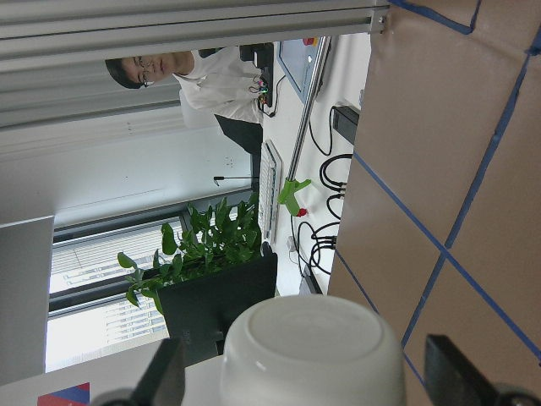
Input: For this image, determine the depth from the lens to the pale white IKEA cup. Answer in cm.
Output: 12.0
